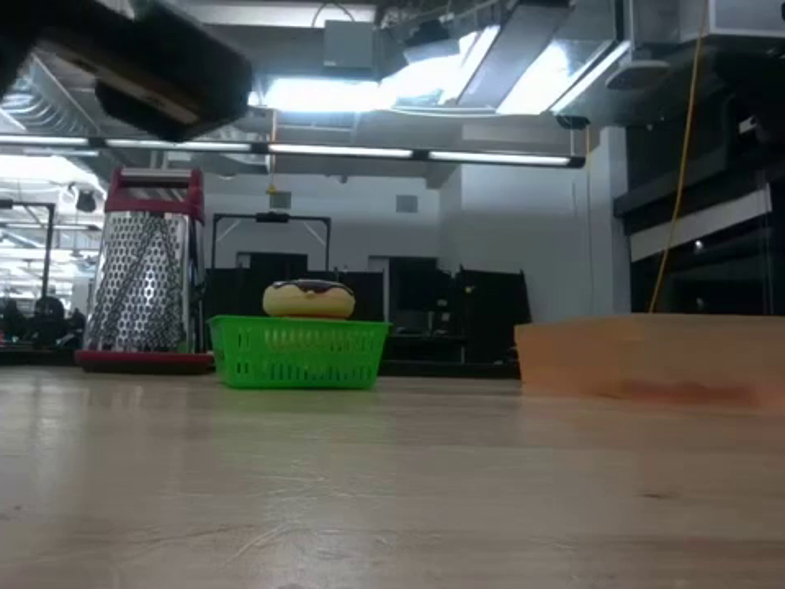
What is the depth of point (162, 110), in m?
0.19
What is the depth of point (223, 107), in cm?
14.4
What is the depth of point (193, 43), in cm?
13.8
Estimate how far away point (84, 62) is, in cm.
15.1
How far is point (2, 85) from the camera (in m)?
0.14
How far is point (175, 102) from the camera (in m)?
0.16
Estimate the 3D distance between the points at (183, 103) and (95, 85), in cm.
3.6
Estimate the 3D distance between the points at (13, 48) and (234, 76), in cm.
5.2
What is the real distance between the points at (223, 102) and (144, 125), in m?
0.06
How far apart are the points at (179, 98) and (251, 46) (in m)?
0.03
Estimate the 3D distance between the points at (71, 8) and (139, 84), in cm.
2.6
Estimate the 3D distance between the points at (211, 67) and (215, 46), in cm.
0.6
